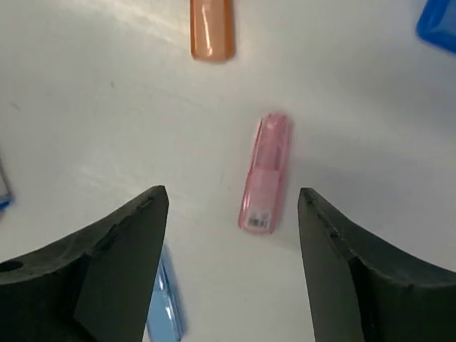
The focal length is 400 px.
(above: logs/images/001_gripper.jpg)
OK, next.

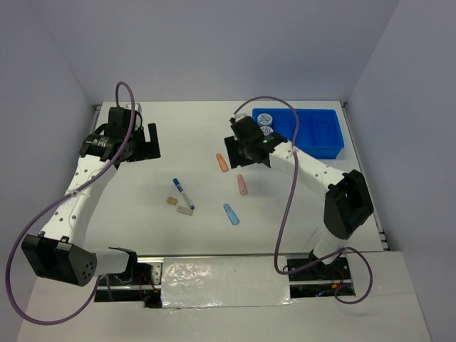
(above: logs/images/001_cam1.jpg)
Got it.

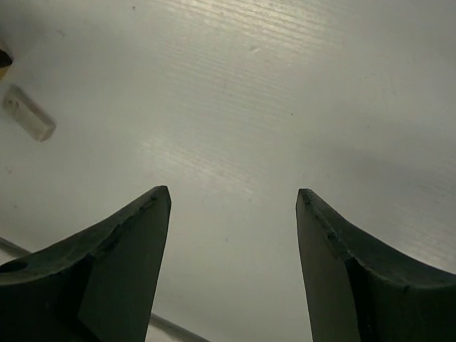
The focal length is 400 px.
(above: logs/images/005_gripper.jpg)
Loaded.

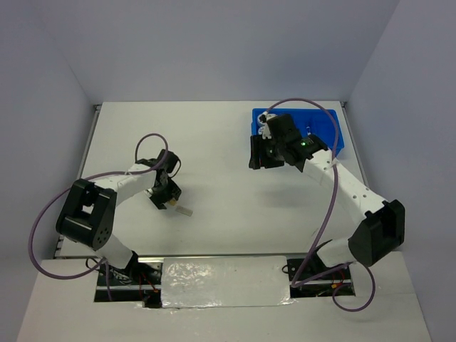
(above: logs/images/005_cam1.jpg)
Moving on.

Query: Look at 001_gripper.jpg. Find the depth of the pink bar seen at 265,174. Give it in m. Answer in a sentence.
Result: It's 0.274 meters away.
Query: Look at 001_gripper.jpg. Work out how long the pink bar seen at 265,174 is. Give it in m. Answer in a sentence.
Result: I make the pink bar seen at 265,174 about 0.088 meters.
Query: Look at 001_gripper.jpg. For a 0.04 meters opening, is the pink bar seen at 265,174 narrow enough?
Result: Yep
